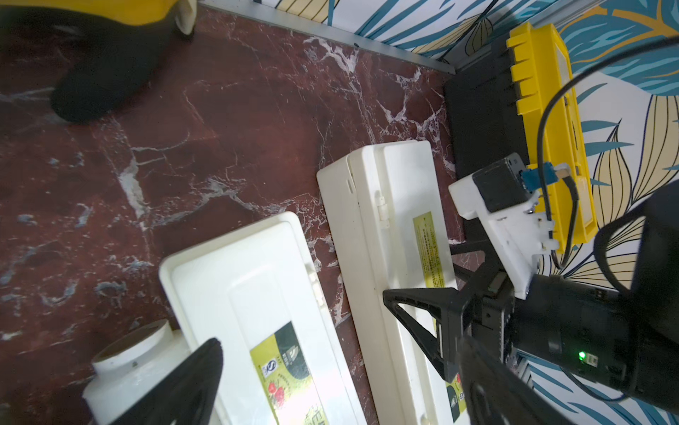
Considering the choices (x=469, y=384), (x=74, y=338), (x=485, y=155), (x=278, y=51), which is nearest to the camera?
(x=469, y=384)

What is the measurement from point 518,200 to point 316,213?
0.641 feet

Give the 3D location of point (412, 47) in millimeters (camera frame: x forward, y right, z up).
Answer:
(477, 148, 309)

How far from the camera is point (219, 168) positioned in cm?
22.7

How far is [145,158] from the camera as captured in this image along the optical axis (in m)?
0.194

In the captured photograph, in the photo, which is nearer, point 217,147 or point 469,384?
point 469,384

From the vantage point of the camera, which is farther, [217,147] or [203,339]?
[217,147]

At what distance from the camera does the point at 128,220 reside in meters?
0.184

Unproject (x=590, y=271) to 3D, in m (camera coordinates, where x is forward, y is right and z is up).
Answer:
(0.511, 0.543, -0.120)

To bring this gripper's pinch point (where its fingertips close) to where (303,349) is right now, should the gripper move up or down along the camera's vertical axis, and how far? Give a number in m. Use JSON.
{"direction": "down", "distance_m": 0.038}

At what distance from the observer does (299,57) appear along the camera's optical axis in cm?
29.6

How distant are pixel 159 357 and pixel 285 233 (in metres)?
0.106

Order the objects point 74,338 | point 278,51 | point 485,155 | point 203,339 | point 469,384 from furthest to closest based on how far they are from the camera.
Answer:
point 485,155, point 278,51, point 74,338, point 203,339, point 469,384

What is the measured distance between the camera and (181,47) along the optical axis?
218mm

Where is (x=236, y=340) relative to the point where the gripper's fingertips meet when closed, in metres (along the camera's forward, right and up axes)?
(0.043, -0.059, -0.019)

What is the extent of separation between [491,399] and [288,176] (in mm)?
240

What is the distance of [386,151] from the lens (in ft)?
0.742

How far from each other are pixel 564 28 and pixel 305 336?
70.3cm

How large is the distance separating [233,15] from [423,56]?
1.364ft

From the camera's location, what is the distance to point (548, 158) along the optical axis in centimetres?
37.7

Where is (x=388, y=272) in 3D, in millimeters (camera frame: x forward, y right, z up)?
(231, 49, -55)

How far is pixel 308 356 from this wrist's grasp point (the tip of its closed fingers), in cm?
8.4

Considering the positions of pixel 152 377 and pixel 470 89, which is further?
pixel 470 89

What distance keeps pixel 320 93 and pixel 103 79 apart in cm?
21.0

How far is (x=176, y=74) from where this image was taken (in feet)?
0.700

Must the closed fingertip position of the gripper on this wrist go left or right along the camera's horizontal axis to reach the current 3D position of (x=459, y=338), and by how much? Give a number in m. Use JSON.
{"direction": "right", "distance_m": 0.084}

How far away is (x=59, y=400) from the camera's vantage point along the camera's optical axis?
0.154m
